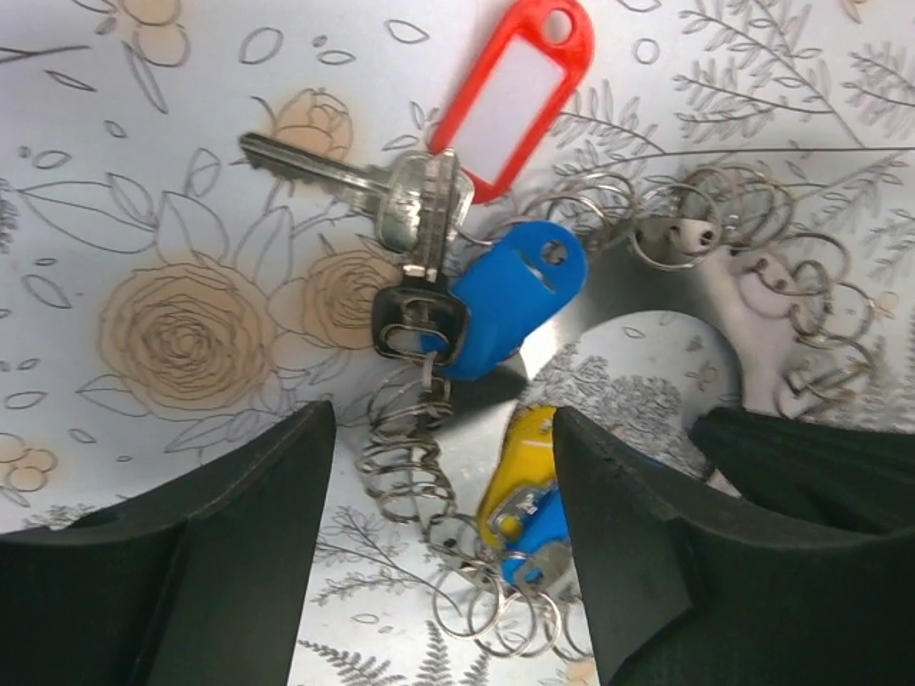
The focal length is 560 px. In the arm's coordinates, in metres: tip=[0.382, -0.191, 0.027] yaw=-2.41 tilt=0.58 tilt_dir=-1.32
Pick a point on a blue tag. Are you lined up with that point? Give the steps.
Blue tag: at (532, 272)
Where the gripper would land: (432, 401)
Offset right in the picture ≈ 0.019 m
Offset up in the picture ≈ 0.039 m
Picture right, in the arm's axes = (cos(yaw), sin(yaw)) = (cos(-2.41), sin(-2.41)) = (-0.744, -0.668)
Picture up, in the arm's axes = (-sin(yaw), cos(yaw)) = (0.668, -0.744)
Move = offset right × picture right + offset up × picture up = 0.019 × (-0.744, -0.668) + 0.039 × (0.668, -0.744) = (0.012, -0.042) m
Target = tip + move = (0.382, -0.191) + (0.012, -0.042) = (0.394, -0.233) m
Distance to move = √(0.012² + (-0.042)²) = 0.044 m
Lined up (within 0.02 m)? 0.044 ≥ 0.02, so no
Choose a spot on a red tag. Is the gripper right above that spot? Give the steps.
Red tag: at (525, 75)
Where the gripper would land: (432, 401)
Offset right in the picture ≈ 0.020 m
Offset up in the picture ≈ 0.083 m
Picture right, in the arm's axes = (cos(yaw), sin(yaw)) = (cos(-2.41), sin(-2.41)) = (-0.744, -0.668)
Picture up, in the arm's axes = (-sin(yaw), cos(yaw)) = (0.668, -0.744)
Move = offset right × picture right + offset up × picture up = 0.020 × (-0.744, -0.668) + 0.083 × (0.668, -0.744) = (0.041, -0.075) m
Target = tip + move = (0.382, -0.191) + (0.041, -0.075) = (0.423, -0.266) m
Distance to move = √(0.041² + (-0.075)²) = 0.085 m
Lined up (within 0.02 m)? 0.085 ≥ 0.02, so no
